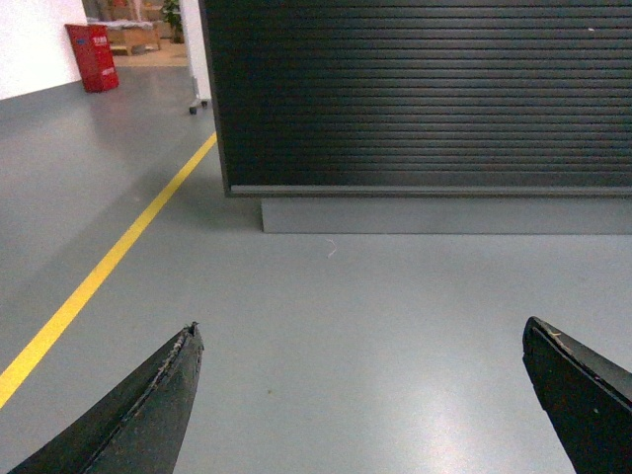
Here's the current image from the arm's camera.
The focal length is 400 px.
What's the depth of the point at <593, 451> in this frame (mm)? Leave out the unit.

78

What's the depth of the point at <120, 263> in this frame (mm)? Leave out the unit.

1120

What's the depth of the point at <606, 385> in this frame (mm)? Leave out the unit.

73

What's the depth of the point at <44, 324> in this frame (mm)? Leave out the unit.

912

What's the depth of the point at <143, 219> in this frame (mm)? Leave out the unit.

1345

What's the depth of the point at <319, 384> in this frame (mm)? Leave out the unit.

771

